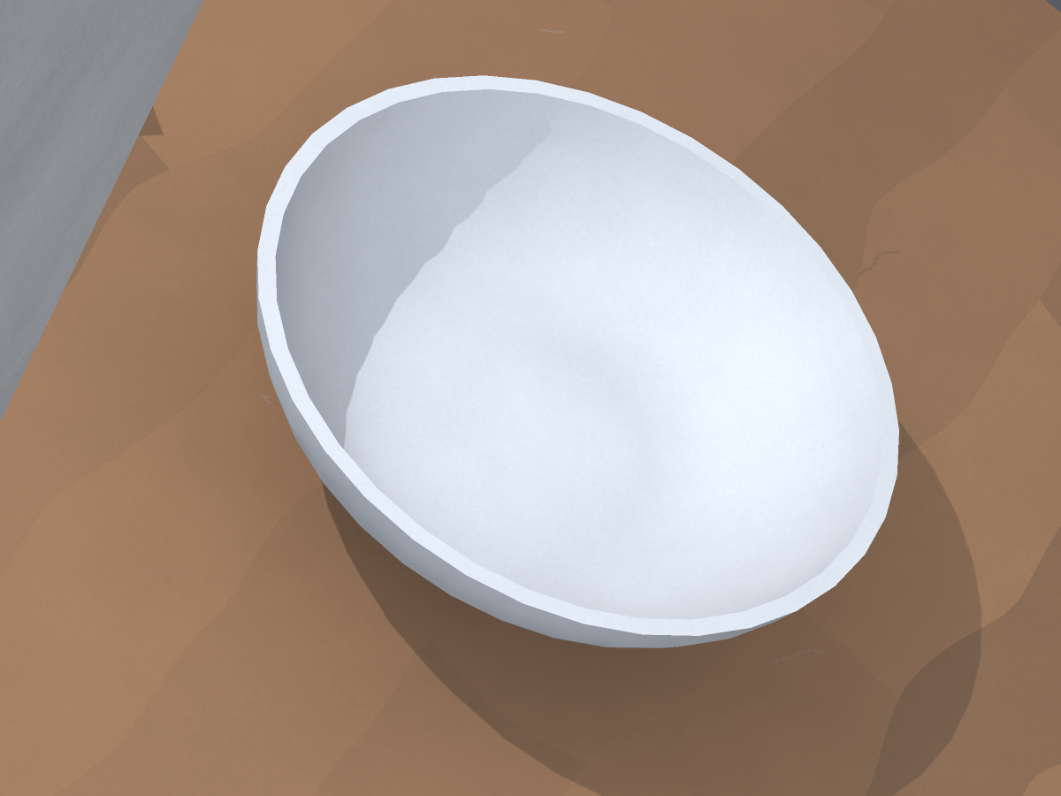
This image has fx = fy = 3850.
1. What depth would a depth sensor at the camera report for pixel (612,443) in m?
0.645 meters
2. If I'm looking through this camera, how far away is pixel (732,303) in m?
0.660 meters
3. i need the depth for the bowl at (572,363)
(in m)
0.652 meters
4. Looking at this photo, what's the depth of pixel (841,384) in m?
0.647 meters
